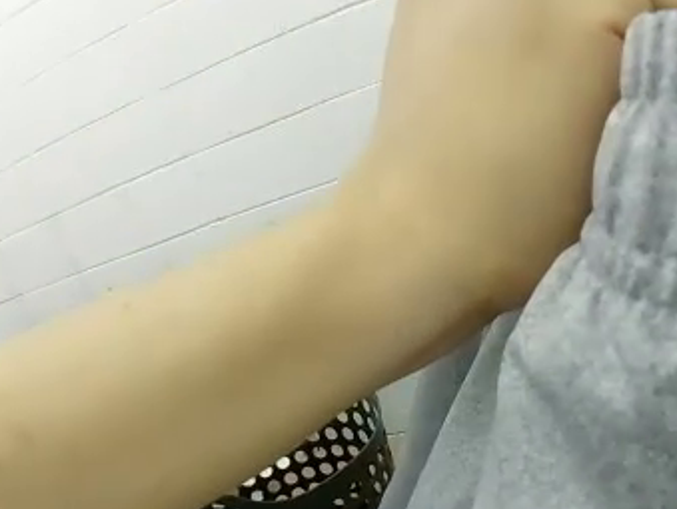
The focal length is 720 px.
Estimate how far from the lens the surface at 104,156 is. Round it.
187 cm.
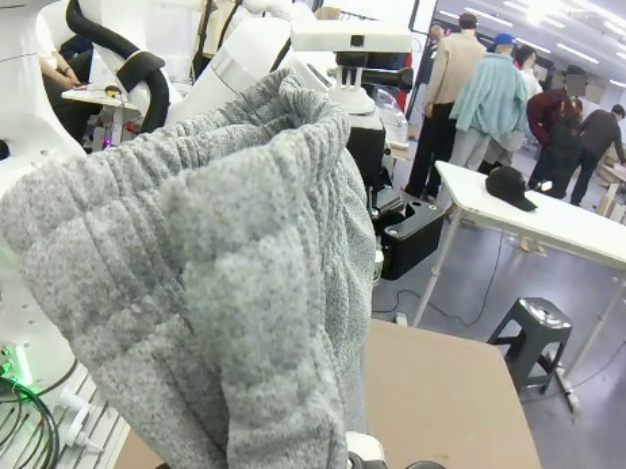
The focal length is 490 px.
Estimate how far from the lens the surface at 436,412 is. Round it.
70 cm.
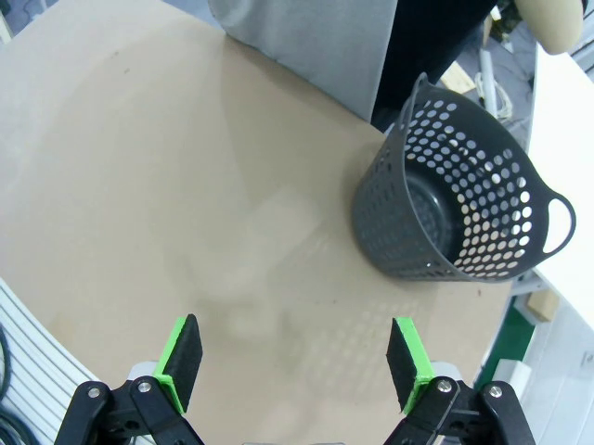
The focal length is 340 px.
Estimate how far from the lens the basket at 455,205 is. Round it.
52 cm.
